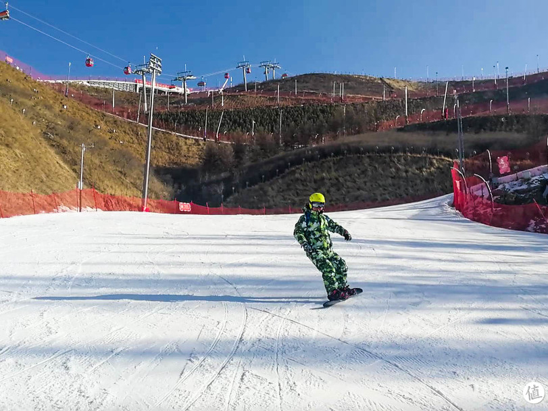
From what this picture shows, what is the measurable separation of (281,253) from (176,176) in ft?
161

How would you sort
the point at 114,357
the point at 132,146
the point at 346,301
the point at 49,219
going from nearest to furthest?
the point at 114,357 → the point at 346,301 → the point at 49,219 → the point at 132,146

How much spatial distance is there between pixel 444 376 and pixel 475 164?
44.8 metres

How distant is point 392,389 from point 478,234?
16.0 m

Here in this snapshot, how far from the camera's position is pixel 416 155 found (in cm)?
5457

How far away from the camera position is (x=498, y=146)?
5406 cm

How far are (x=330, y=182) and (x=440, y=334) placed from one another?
1924 inches

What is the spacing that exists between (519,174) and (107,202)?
29565 millimetres

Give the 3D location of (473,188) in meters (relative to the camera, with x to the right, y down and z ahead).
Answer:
(14.80, -1.23, 32.69)

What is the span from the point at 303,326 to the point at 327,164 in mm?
51331

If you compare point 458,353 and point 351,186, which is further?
point 351,186

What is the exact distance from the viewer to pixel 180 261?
10.3 m

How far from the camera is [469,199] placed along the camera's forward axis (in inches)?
1075

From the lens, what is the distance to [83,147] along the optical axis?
129 ft

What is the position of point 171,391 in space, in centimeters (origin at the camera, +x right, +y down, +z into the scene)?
(-87, 156, 371)

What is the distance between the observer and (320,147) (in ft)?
194

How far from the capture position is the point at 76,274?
28.7ft

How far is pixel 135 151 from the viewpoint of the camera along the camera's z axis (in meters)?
59.6

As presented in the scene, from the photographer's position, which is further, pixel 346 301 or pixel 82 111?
pixel 82 111

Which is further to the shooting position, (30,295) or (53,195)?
(53,195)

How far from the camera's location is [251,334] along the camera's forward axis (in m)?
5.18

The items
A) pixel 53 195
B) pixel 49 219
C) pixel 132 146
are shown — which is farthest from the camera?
pixel 132 146

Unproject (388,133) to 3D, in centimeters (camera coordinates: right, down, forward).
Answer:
(1550, -977, 5975)
